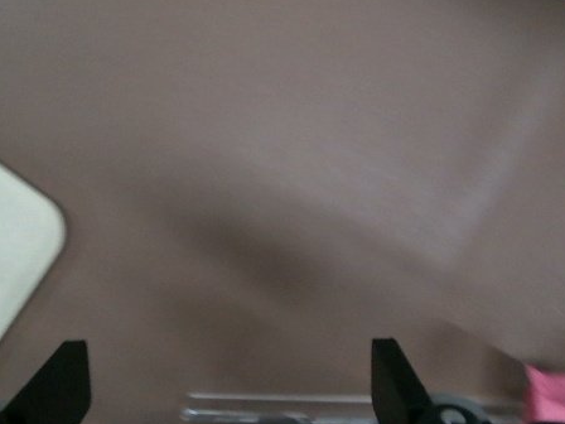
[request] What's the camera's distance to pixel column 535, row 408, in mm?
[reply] Looks like 369 mm.
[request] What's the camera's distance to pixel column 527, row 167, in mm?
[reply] Looks like 414 mm.
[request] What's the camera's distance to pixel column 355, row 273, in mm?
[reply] Looks like 421 mm.
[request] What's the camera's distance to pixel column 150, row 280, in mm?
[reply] Looks like 424 mm.
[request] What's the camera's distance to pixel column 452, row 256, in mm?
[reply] Looks like 419 mm.
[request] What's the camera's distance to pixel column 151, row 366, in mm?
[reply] Looks like 428 mm.
